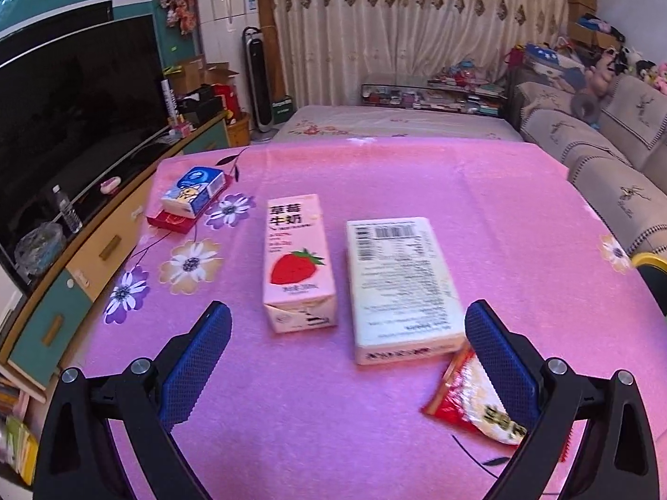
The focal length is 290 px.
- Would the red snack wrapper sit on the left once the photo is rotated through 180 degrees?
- yes
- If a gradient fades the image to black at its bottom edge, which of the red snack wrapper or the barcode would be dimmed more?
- the red snack wrapper
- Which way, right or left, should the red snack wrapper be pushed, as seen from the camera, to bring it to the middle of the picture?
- left
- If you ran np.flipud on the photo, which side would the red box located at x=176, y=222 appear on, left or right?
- left
